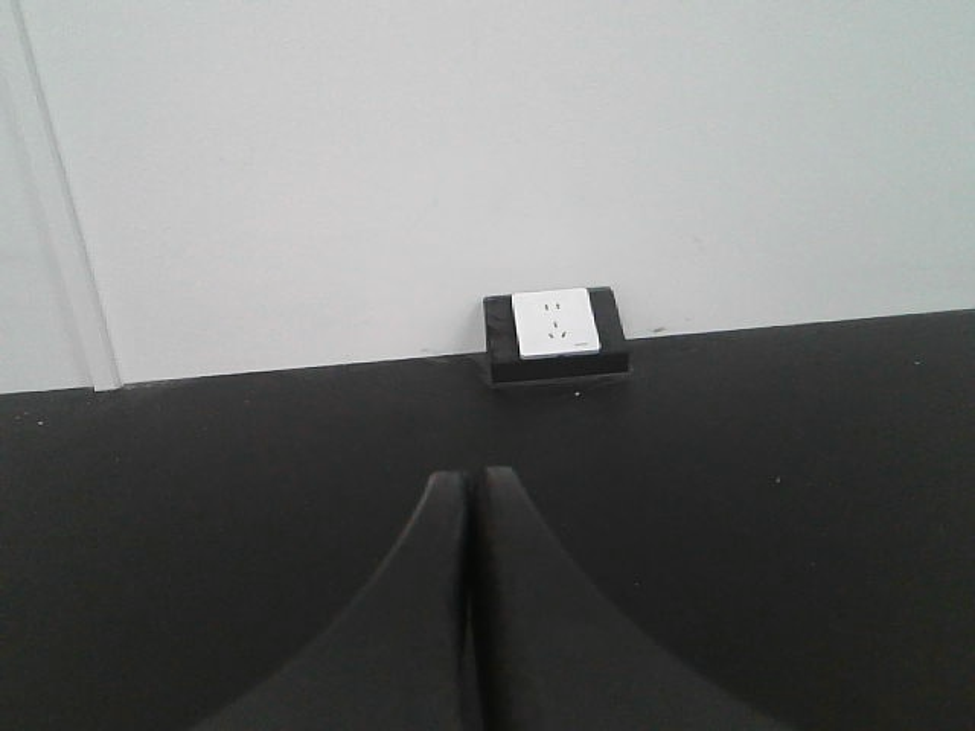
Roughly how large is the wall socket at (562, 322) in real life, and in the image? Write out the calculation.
Physical span ~ 8.4 cm
Opposite edges: (515, 327), (593, 319)
Span in pixels = sqrt((593 - 515)**2 + (327 - 319)**2) = 78 px
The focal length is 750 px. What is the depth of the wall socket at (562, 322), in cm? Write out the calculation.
Distance from the camera = focal length * physical span / span in pixels = 750 * 8.4 / 78 = 80.8 cm
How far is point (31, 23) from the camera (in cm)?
70.4
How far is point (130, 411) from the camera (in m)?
0.781
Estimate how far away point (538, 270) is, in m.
0.838
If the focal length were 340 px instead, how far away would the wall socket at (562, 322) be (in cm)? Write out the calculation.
Distance from the camera = focal length * physical span / span in pixels = 340 * 8.4 / 78 = 36.6 cm
